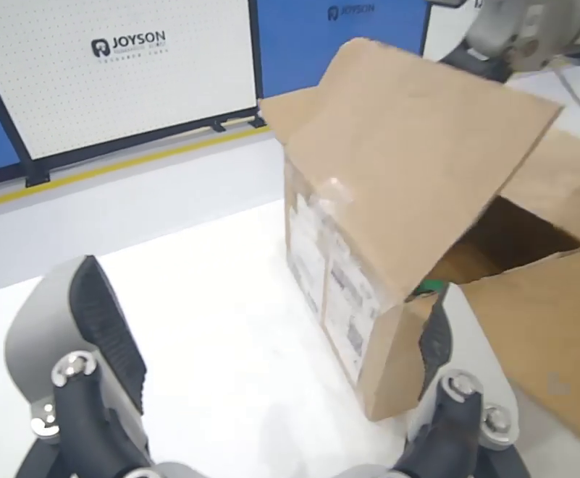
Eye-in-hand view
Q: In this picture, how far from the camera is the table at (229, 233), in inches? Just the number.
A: 20.3
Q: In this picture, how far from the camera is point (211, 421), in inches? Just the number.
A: 11.8
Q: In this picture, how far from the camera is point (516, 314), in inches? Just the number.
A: 7.5
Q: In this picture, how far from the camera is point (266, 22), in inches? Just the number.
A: 91.1
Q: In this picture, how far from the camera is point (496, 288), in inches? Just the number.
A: 8.2
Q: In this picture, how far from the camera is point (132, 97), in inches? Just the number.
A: 83.0
